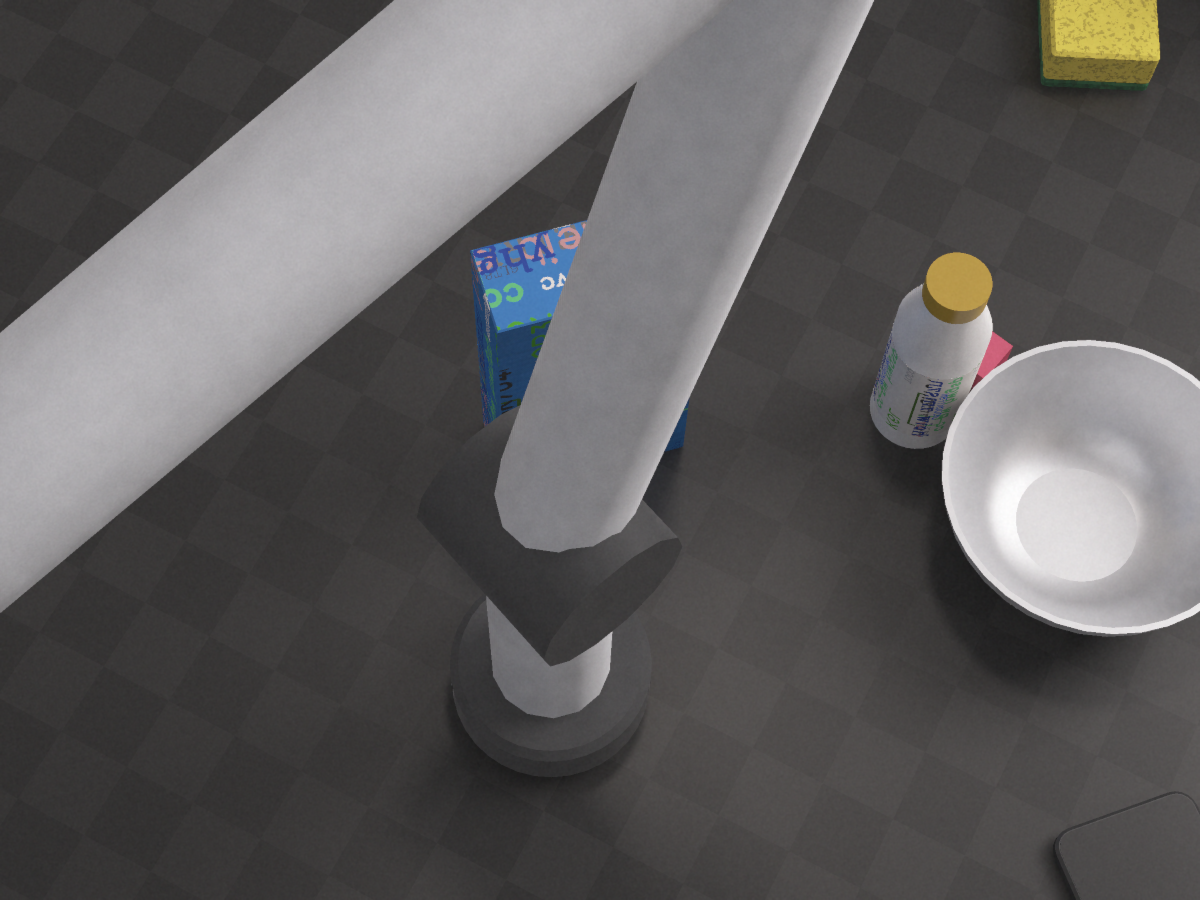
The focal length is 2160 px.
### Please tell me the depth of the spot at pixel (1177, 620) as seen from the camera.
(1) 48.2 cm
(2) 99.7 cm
(2)

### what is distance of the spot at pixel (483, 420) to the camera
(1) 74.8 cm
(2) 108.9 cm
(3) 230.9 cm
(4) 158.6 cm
(2)

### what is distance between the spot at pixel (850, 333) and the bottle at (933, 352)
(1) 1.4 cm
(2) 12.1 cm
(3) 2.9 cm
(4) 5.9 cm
(2)

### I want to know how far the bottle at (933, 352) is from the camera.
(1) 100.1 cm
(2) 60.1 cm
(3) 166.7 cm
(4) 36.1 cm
(1)

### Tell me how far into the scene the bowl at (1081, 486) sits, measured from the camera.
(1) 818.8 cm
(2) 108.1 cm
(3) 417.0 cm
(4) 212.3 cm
(2)

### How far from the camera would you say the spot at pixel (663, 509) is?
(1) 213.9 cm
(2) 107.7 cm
(2)

